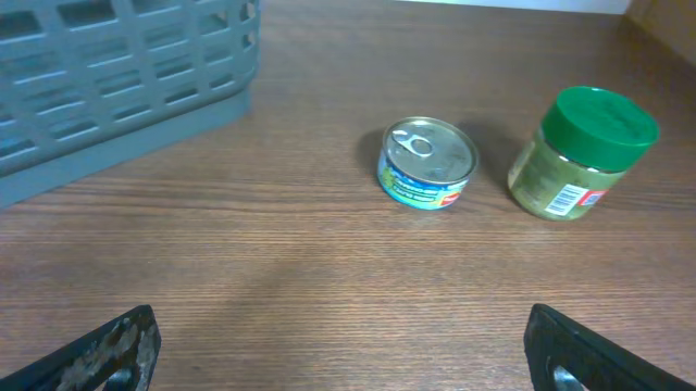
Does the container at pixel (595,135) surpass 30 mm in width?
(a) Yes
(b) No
a
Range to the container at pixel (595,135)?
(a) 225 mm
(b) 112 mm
a
